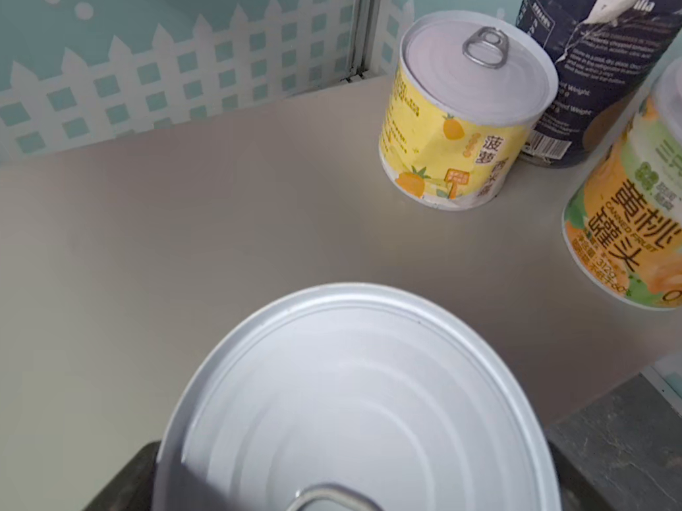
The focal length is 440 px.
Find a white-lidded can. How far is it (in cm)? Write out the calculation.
Pixel: (353, 441)
Edge pixels: (158, 459), (551, 459)
Apparent span = 551 - 158 = 393 px
Physical span ~ 7.4 cm
Distance = focal length * physical span / apparent span = 440 * 7.4 / 393 = 8.3 cm
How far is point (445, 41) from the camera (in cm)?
21.6
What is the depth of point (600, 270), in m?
0.216
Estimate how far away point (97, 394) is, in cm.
17.0
